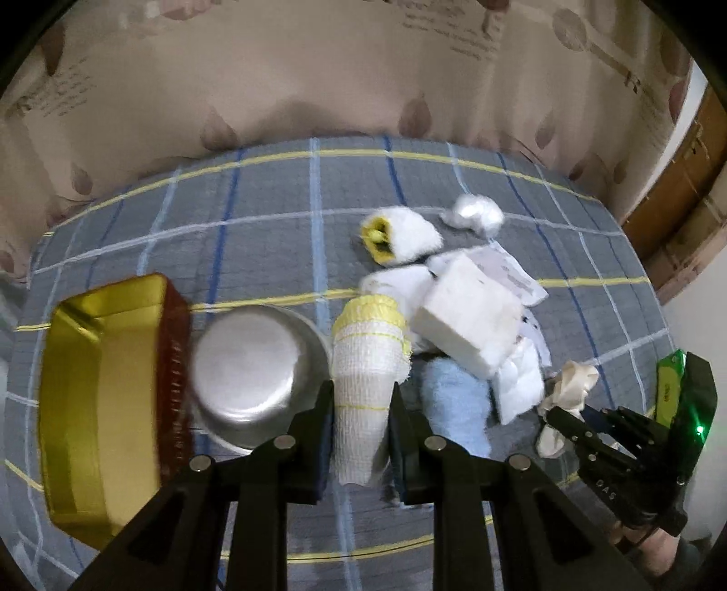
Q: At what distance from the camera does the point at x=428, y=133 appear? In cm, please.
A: Around 35.8 cm.
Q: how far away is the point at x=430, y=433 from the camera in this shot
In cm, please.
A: It's about 8.1 cm away.
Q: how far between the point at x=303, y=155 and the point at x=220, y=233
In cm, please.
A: About 15.9 cm apart.
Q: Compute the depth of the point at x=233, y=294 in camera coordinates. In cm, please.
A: The depth is 24.1 cm.
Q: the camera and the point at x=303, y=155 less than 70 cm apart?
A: yes
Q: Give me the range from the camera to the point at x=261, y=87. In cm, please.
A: Roughly 24.6 cm from the viewpoint.
